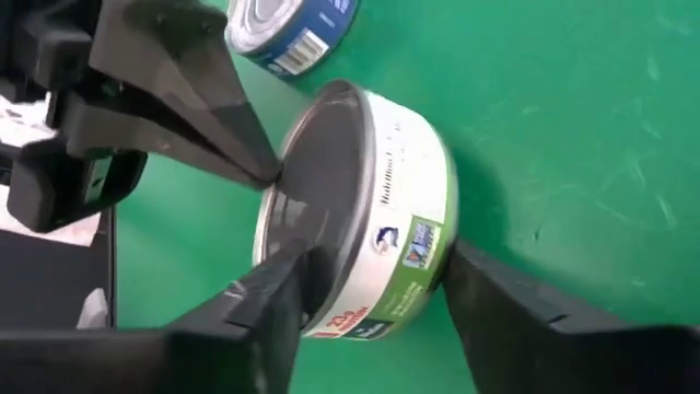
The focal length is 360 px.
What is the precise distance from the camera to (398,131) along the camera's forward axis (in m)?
0.10

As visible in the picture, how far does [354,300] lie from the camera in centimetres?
9.5

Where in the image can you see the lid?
(303, 233)

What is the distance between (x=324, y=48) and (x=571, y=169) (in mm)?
137

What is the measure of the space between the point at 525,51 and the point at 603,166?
0.05 meters

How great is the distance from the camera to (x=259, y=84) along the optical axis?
0.24 m

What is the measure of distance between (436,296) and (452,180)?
0.04 metres

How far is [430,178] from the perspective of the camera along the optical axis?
0.328 ft

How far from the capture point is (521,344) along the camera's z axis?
68 mm

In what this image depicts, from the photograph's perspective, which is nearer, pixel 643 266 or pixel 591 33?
pixel 643 266

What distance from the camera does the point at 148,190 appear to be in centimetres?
32.7

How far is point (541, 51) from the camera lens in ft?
0.41

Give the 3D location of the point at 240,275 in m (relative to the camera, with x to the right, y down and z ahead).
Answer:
(-0.061, 0.046, 0.202)

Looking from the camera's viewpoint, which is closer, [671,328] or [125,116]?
[671,328]

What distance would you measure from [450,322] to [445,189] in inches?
1.92

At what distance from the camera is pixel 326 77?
0.652 feet

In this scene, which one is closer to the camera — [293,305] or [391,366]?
[293,305]

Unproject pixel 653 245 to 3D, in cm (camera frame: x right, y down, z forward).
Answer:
(8.0, 1.3, 9.2)
